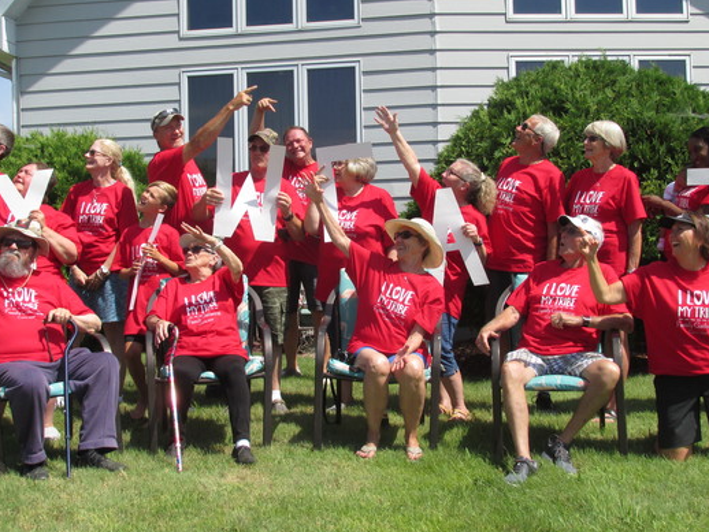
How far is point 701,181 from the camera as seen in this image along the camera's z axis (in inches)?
212

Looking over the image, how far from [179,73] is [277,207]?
4.60 meters

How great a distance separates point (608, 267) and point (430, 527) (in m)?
2.18

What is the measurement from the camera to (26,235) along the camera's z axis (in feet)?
16.9

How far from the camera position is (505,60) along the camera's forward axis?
31.1 feet

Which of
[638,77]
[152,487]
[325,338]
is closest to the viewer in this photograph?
[152,487]

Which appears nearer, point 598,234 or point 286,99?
point 598,234

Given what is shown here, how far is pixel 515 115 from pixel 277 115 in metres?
3.38

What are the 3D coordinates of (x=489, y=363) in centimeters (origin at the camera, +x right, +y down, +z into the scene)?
(132, 95, 842)

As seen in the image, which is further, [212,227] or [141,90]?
[141,90]

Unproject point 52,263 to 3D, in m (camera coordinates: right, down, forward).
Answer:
(-2.04, -0.02, 5.78)

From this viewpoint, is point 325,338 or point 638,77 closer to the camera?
point 325,338

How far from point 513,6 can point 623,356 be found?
18.7 ft

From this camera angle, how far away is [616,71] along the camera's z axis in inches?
296

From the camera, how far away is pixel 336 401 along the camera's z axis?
6.01 m

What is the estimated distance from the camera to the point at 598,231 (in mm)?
5033

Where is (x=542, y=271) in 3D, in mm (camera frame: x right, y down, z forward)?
(1171, 33, 5335)

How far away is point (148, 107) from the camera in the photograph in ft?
32.6

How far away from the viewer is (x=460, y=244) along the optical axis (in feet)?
18.6

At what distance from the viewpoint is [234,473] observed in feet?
15.8

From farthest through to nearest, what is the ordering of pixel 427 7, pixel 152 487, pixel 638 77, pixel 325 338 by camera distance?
pixel 427 7 → pixel 638 77 → pixel 325 338 → pixel 152 487

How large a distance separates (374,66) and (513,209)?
419 cm

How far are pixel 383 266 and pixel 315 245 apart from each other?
121 cm
